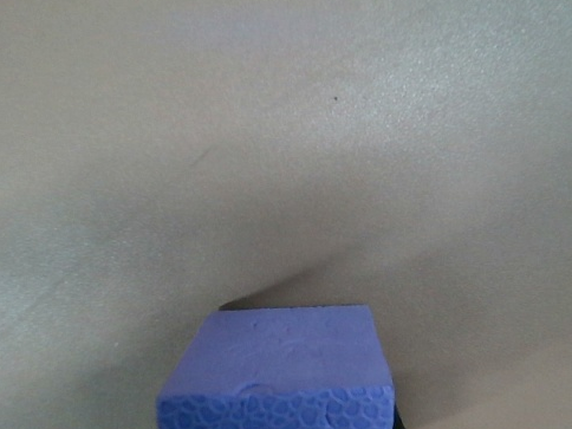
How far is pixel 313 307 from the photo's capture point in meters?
0.169

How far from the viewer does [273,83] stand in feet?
0.534

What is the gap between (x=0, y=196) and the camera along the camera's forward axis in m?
0.174

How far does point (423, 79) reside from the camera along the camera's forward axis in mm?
159

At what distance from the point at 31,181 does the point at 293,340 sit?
0.369ft

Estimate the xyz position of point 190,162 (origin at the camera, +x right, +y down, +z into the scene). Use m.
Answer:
(-0.034, -0.018, 0.168)

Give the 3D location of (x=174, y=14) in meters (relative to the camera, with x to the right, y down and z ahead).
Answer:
(-0.038, -0.068, 0.162)

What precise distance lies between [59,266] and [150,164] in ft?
0.172

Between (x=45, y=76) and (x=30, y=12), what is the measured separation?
0.83 inches

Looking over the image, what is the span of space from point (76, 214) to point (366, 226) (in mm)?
107

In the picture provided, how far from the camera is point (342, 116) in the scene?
0.533 feet

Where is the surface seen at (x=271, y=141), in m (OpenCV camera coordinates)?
(-0.005, -0.026, 0.165)

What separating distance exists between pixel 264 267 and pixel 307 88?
2.62 inches

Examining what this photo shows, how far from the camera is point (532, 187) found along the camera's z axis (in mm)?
161

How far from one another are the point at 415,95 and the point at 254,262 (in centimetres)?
8.3

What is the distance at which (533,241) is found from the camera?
0.534 ft

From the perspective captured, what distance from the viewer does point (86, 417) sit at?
0.600 feet

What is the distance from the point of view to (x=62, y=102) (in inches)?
6.64
